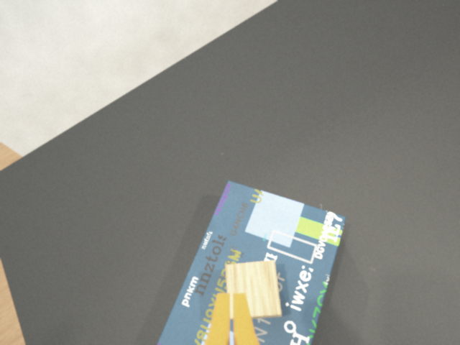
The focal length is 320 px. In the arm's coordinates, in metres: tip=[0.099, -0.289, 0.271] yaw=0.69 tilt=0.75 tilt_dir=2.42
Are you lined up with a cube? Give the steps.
Cube: pixel (255, 287)
Spot straight below the gripper: (262, 321)
Offset right in the image ≈ -0.002 m
Offset up in the image ≈ 0.021 m
Image right, in the arm's axes = (cos(yaw), sin(yaw)) = (cos(0.69), sin(0.69)) = (0.771, 0.637)
Image up, in the arm's axes = (-sin(yaw), cos(yaw)) = (-0.637, 0.771)
Move = offset right × image right + offset up × image up = -0.002 × (0.771, 0.637) + 0.021 × (-0.637, 0.771) = (-0.015, 0.015) m
Target = tip + move = (0.099, -0.289) + (-0.015, 0.015) = (0.084, -0.274) m
Distance to move = √((-0.015)² + 0.015²) = 0.021 m
Lined up (within 0.02 m)? 0.021 ≥ 0.02, so no
